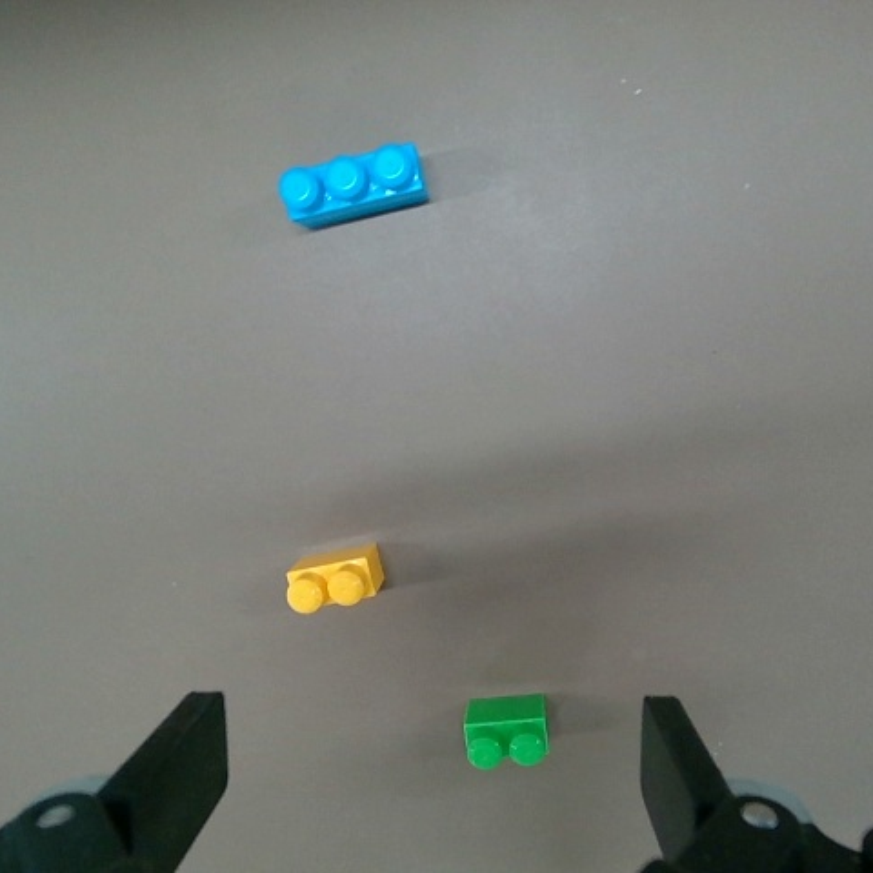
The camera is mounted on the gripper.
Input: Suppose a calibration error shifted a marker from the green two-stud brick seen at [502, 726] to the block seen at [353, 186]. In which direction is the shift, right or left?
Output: left
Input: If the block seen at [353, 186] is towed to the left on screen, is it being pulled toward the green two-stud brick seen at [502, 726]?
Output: no
